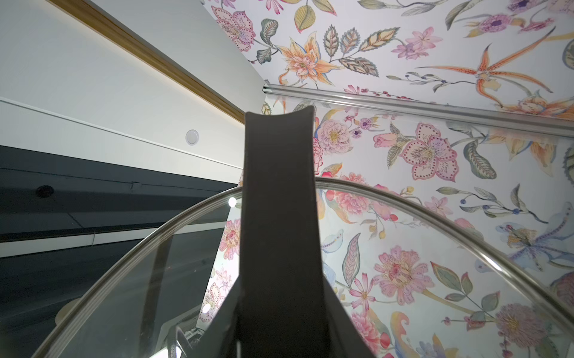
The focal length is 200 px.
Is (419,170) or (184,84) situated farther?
(184,84)

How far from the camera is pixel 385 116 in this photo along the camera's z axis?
66.2cm

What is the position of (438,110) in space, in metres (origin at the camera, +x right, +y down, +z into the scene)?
(0.458, -0.166, 0.579)

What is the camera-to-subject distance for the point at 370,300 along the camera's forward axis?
618 millimetres

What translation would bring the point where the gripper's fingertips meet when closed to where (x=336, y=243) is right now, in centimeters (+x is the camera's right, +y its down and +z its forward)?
(19.0, 17.7, 58.7)

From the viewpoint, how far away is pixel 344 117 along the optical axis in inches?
28.34

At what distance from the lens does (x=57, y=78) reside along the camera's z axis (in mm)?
1117

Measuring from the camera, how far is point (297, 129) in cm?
9.2

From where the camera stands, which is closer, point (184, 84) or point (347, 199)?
point (347, 199)

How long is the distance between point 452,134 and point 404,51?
298 mm

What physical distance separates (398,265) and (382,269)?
0.05m

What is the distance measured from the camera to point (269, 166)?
0.09 metres

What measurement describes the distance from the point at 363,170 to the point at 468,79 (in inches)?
12.87

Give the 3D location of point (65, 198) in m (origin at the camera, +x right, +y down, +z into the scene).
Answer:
(-2.017, 0.240, 1.878)

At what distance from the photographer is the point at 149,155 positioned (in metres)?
1.64

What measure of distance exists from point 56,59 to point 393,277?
1.86 meters

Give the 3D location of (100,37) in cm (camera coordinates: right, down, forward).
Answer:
(-108.8, -76.0, 121.1)

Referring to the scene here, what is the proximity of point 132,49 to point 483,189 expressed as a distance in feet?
6.24

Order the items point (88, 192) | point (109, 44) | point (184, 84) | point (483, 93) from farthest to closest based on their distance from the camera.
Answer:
point (88, 192)
point (184, 84)
point (109, 44)
point (483, 93)

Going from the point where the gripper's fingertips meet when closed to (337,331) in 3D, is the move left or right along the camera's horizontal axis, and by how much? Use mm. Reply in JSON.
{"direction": "right", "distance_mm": 18}

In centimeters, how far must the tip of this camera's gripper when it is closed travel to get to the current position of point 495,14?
50.0

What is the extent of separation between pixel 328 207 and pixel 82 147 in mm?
1573

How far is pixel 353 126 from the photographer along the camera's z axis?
27.69 inches

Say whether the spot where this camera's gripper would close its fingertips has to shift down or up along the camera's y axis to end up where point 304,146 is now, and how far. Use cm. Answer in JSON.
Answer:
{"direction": "up", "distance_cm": 6.1}

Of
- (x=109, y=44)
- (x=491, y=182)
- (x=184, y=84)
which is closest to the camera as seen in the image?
(x=491, y=182)

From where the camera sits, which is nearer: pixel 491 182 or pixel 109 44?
pixel 491 182

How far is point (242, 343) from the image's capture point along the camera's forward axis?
0.07m
